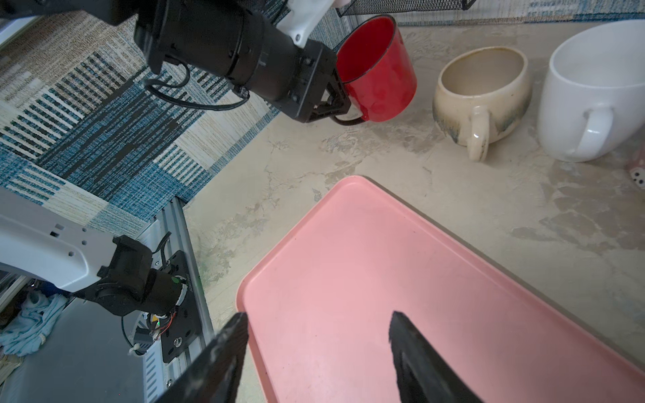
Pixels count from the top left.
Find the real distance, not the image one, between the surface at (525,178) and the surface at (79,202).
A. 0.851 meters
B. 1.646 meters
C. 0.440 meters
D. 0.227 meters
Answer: A
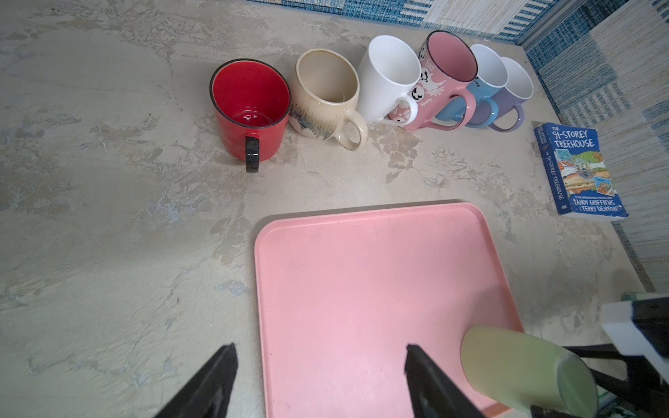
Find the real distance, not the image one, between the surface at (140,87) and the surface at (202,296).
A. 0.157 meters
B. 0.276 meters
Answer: B
